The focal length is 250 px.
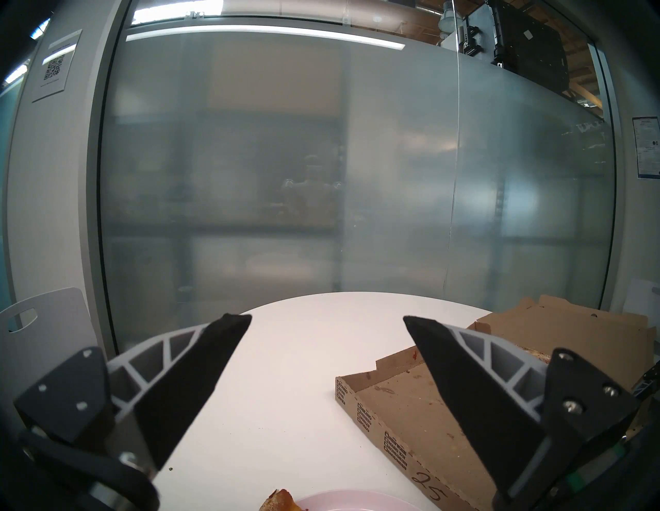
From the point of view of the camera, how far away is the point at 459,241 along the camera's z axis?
1.025 m

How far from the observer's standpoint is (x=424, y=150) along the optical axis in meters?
0.935

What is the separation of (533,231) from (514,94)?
636 millimetres

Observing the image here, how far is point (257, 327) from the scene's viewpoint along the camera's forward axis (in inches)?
23.62

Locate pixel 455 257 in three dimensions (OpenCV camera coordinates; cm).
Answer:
(53.6, 1.7, 103.6)

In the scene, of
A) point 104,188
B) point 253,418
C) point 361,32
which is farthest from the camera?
point 361,32

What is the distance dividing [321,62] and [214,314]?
1006 millimetres

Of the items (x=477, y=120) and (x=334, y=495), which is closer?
(x=334, y=495)

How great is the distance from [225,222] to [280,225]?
194 millimetres

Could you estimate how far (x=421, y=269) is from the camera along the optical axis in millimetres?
1022

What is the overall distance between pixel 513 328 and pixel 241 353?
69.2 cm

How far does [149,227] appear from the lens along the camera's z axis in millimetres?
827

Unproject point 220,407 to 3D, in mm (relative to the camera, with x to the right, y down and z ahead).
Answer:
(-160, 228, 342)

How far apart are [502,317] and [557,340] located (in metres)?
0.159

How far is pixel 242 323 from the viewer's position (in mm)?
99

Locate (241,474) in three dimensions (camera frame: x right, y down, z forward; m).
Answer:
(-0.099, 0.249, 0.242)

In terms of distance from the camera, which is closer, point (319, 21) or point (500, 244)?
point (319, 21)

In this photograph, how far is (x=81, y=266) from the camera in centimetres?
73.5

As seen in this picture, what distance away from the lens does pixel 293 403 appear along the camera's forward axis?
36.4 cm

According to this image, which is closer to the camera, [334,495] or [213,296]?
[334,495]

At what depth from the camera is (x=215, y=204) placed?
854mm

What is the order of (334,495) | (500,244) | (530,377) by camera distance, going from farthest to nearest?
(500,244) > (334,495) > (530,377)

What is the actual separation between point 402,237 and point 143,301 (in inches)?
40.60
